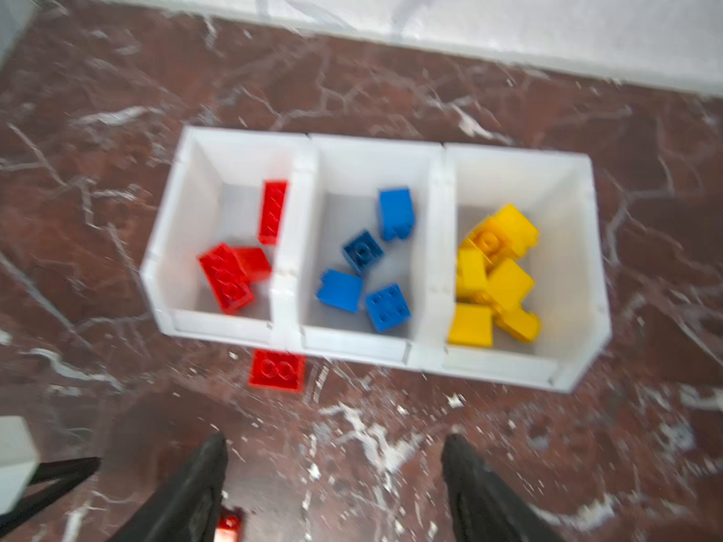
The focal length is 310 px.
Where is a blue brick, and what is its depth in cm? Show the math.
Location: (385, 301)
Edges: (369, 315), (405, 300)
Size in pixels = sqrt((405 - 369)^2 + (315 - 300)^2) = 39 px
Actual size ≈ 3.4 cm
Distance from the camera = focal length * actual size / size in pixels = 310 * 3.4 / 39 = 27.0 cm
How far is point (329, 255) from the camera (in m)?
0.328
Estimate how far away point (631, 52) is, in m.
0.382
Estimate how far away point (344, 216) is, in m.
0.339
